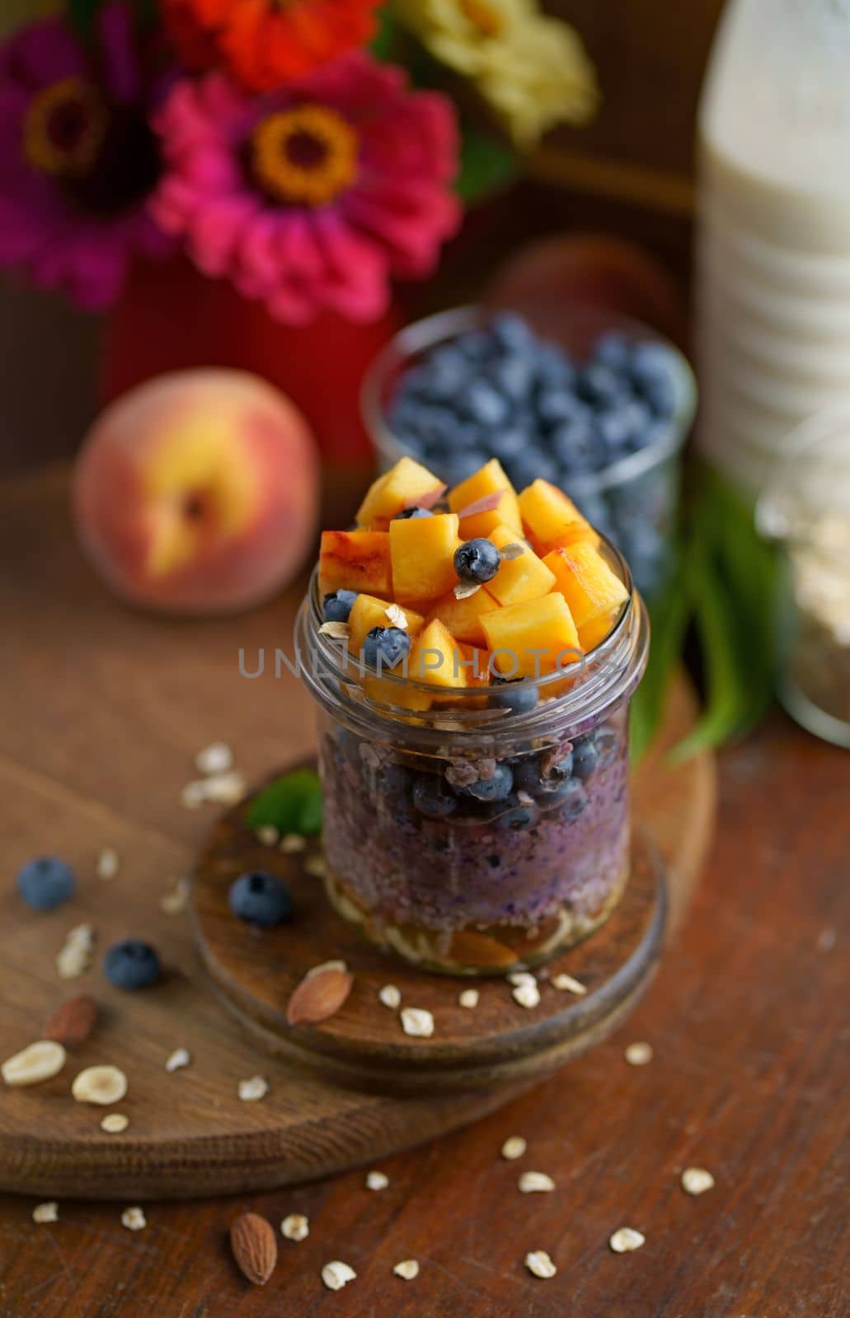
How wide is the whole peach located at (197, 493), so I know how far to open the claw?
75 mm
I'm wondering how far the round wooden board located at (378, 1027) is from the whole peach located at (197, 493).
206 mm
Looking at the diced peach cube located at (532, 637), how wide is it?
19 mm
